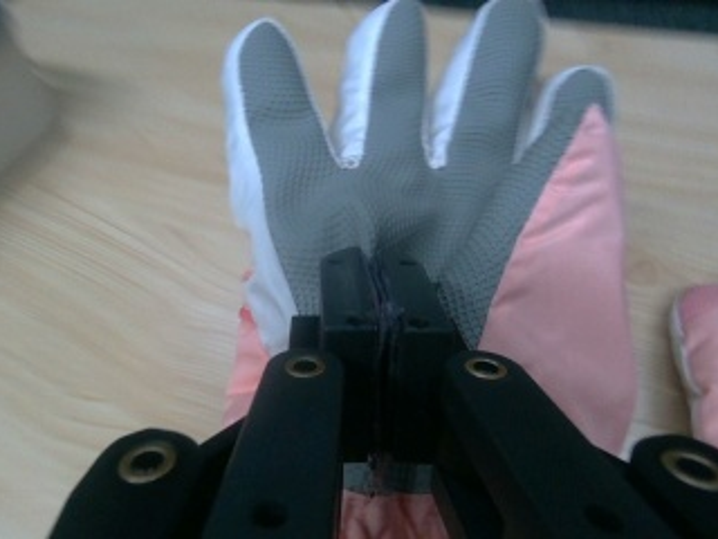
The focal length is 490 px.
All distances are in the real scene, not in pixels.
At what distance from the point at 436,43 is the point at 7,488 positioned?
35.9 cm

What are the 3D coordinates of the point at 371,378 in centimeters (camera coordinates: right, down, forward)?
(0.2, 1.8, 8.0)

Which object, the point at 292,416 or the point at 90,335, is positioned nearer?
the point at 292,416

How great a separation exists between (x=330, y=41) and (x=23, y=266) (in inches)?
10.30

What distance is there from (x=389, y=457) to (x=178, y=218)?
0.227 metres

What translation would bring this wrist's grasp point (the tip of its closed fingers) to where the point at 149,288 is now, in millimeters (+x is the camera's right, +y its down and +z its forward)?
(-109, 3, 133)

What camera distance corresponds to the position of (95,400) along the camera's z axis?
21.2 cm

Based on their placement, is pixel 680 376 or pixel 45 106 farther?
pixel 45 106

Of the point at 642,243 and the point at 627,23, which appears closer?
the point at 642,243

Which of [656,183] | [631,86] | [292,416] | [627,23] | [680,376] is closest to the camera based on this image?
[292,416]

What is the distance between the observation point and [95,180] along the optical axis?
0.299 metres

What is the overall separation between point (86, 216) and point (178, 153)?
0.069 m

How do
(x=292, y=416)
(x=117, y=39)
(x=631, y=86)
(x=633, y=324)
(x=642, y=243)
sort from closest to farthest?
(x=292, y=416), (x=633, y=324), (x=642, y=243), (x=631, y=86), (x=117, y=39)

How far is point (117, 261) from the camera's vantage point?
258mm

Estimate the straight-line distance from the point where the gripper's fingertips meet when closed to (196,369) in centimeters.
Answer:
13.4

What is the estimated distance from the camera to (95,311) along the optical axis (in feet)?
0.789

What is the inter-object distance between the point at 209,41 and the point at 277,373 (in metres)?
0.390

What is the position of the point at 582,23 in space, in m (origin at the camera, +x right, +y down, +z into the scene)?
(0.155, -0.172, 0.353)

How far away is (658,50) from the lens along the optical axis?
12.50 inches

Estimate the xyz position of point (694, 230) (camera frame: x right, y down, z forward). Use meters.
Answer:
(0.154, -0.018, 0.237)

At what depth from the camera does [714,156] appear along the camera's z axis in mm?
263

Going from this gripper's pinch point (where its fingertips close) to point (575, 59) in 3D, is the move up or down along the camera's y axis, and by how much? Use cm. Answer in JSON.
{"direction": "up", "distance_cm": 14.0}

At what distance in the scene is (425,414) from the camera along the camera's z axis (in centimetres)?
8.0

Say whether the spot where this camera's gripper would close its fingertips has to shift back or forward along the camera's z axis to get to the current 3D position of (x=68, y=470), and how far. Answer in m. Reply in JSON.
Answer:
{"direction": "forward", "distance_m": 0.082}

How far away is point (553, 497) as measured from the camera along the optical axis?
0.051 meters

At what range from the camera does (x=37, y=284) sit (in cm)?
25.4

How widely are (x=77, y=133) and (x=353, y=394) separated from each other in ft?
1.120
